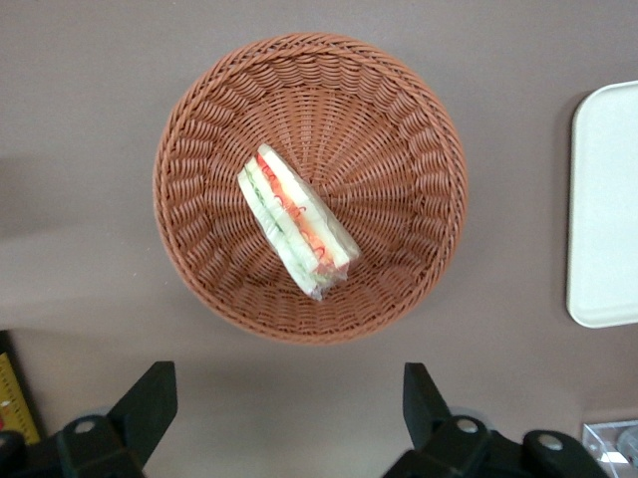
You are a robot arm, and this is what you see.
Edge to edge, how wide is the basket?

28.7 centimeters.

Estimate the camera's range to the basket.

38.7 centimeters.

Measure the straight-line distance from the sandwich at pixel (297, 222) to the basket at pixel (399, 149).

13.8 centimeters.

